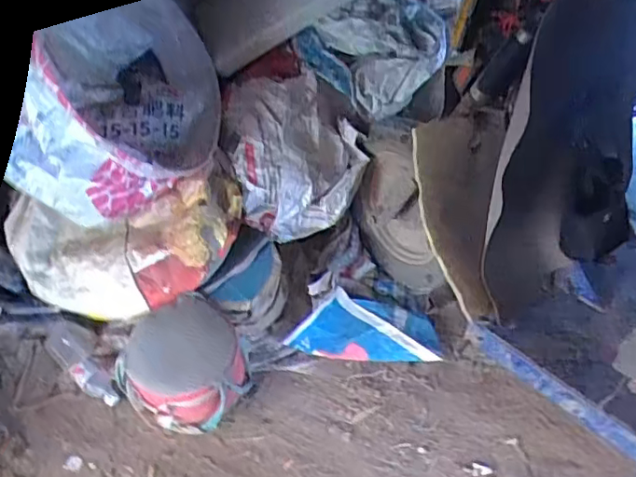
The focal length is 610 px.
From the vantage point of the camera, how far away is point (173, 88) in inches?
64.77

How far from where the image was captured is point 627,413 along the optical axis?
42.96 inches

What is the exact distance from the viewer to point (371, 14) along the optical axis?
1.55m

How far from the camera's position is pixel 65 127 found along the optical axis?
123.6 centimetres

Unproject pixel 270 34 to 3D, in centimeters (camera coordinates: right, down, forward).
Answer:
(-15.6, -68.0, 202.1)

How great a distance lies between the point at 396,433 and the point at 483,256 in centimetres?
49.5

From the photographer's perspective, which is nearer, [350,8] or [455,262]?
[455,262]

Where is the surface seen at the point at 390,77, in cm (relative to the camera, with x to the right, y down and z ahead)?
(18.2, -40.4, 152.9)

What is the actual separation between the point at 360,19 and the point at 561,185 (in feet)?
2.27

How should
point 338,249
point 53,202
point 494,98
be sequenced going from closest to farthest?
point 494,98, point 53,202, point 338,249

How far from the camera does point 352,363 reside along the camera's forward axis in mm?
1556

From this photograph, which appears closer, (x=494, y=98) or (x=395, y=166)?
(x=494, y=98)

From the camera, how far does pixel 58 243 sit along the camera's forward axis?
1.45 meters

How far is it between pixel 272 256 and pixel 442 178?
54.0 centimetres

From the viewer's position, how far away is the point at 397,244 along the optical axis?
1.69 m

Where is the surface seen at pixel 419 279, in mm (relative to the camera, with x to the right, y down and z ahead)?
(276, 110, 1657)

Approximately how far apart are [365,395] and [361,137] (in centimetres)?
65.2

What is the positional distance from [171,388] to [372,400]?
487mm

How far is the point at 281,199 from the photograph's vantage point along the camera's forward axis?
5.071 feet

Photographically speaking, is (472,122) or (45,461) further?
(45,461)

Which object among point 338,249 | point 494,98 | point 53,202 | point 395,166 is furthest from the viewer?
point 338,249

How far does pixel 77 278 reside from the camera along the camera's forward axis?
4.670 ft

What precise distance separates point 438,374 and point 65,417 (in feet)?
2.99
